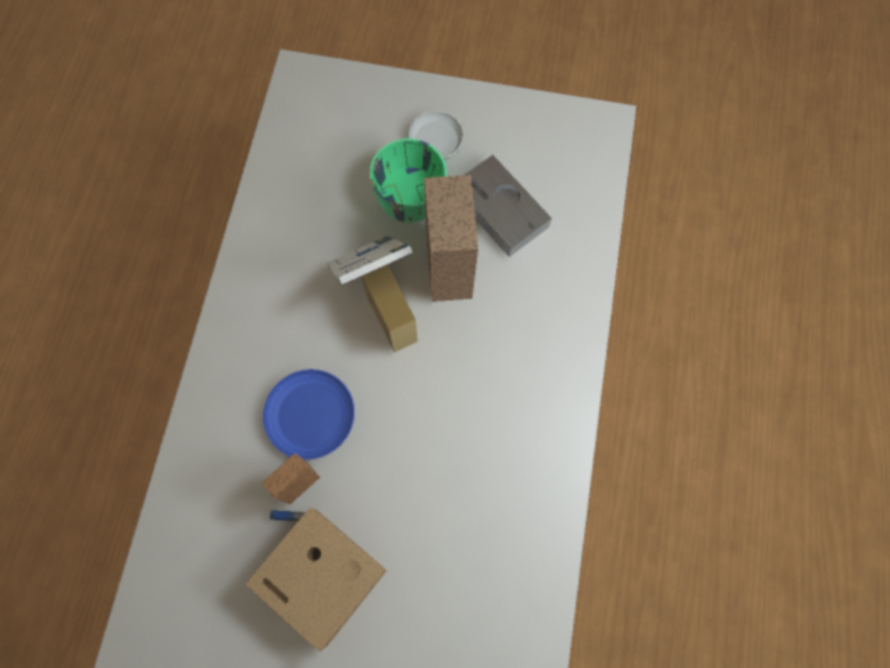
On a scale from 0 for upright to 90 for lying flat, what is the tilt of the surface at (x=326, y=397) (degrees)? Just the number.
89
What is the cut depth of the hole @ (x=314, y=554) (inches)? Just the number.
1.5
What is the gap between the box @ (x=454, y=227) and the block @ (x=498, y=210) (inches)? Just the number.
1.2
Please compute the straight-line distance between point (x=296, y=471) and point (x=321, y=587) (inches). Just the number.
6.4
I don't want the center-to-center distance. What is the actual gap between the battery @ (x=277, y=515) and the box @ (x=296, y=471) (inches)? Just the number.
0.4
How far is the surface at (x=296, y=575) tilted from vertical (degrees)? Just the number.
90
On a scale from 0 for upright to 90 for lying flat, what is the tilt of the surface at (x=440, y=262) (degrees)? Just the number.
0
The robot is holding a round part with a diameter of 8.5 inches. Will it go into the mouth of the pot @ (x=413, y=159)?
no
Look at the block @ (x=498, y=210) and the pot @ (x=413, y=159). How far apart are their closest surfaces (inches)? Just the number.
0.5
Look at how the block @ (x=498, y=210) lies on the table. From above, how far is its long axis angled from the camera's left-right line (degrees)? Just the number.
51
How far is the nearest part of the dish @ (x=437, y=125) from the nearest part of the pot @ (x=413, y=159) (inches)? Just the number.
0.3
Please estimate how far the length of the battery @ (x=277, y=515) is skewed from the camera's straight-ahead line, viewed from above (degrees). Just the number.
88
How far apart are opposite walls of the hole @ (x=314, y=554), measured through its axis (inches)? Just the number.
0.8
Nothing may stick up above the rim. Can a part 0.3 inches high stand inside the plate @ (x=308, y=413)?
yes
